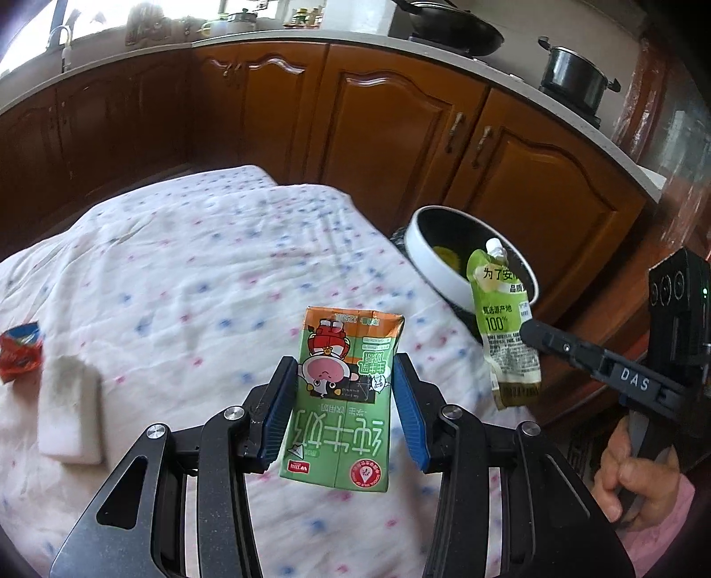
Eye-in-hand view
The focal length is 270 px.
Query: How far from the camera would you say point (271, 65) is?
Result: about 0.668 meters
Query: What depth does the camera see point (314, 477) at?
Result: about 0.088 meters
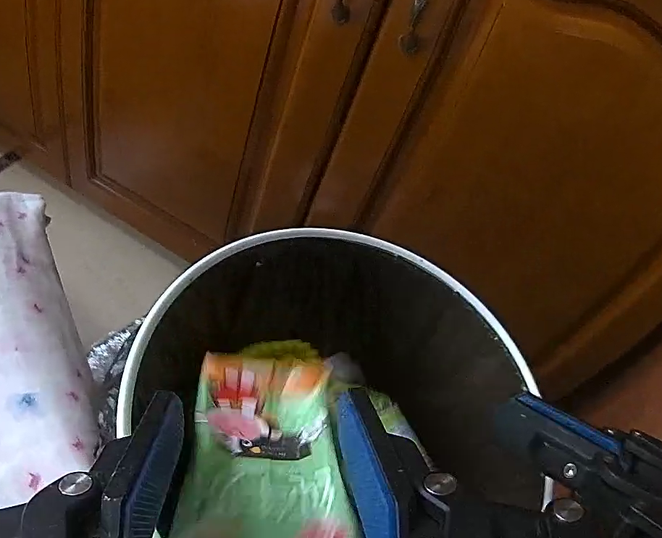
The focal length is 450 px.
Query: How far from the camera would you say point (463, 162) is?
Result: about 0.444 meters
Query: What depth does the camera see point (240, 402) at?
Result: about 0.109 meters
